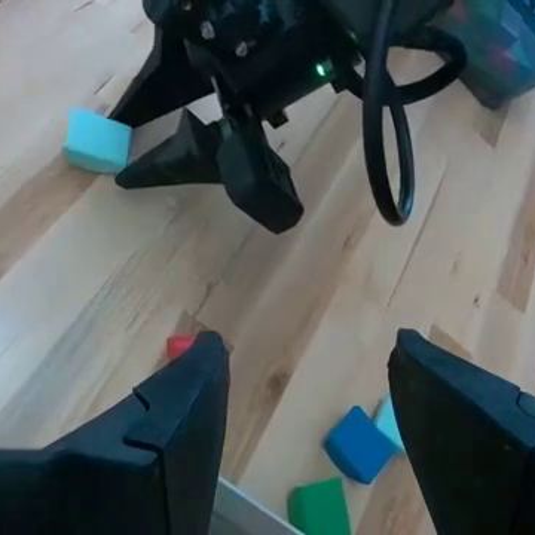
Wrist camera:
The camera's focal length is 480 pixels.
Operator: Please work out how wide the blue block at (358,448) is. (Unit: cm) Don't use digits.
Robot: four centimetres
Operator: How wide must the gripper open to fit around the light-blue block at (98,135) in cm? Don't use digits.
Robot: three centimetres
